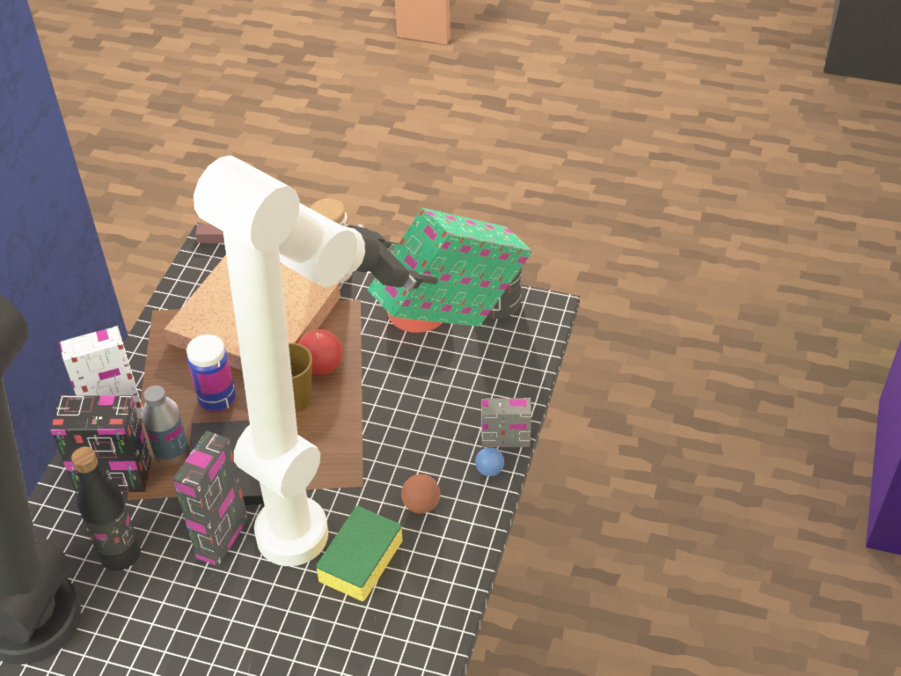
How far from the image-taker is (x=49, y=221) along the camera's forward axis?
2.293 meters

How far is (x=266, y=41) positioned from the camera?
12.415 ft

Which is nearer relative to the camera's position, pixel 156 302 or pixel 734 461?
pixel 156 302

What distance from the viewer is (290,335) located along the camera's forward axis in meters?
2.111

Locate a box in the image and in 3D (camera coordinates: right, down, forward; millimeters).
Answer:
[506, 422], at (83, 127, 1952)

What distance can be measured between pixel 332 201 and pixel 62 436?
0.591m

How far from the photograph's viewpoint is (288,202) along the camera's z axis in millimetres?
1430

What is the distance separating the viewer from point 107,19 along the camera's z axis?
3873 mm

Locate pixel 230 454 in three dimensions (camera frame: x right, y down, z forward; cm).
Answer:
(-30.1, 16.0, 179.5)

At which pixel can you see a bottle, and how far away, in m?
(105, 513), 1.763 m

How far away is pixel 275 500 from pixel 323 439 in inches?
9.80

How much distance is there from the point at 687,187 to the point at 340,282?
4.533ft

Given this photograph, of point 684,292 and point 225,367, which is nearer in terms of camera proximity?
point 225,367

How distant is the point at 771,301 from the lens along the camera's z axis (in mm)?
3056

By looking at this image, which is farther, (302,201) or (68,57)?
(68,57)

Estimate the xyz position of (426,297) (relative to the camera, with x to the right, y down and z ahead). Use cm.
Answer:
(-3.4, -5.6, 183.6)

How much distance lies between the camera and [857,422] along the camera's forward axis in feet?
9.231

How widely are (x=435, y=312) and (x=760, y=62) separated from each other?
2.132m

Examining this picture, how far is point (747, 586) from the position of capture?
254.8 cm
